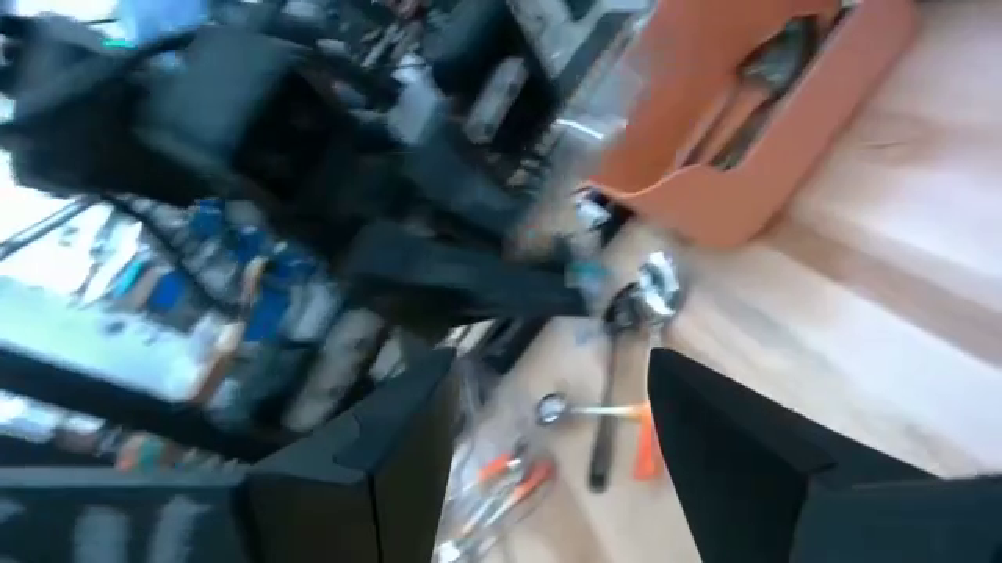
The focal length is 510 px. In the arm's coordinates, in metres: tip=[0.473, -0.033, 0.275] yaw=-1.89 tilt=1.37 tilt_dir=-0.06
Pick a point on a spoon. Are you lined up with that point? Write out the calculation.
Spoon: at (642, 297)
Going straight down, the gripper lands: below the image
Offset right in the image ≈ -0.113 m
Offset up in the image ≈ 0.298 m
Image right, in the arm's axes = (cos(yaw), sin(yaw)) = (cos(-1.89), sin(-1.89)) = (-0.314, -0.949)
Image up, in the arm's axes = (-sin(yaw), cos(yaw)) = (0.949, -0.314)
Move = offset right × image right + offset up × image up = -0.113 × (-0.314, -0.949) + 0.298 × (0.949, -0.314) = (0.318, 0.014) m
New position = tip + move = (0.473, -0.033) + (0.318, 0.014) = (0.791, -0.019) m
Length of the move = √(0.318² + 0.014²) = 0.318 m
Lined up (within 0.02 m)? 0.318 ≥ 0.02, so no
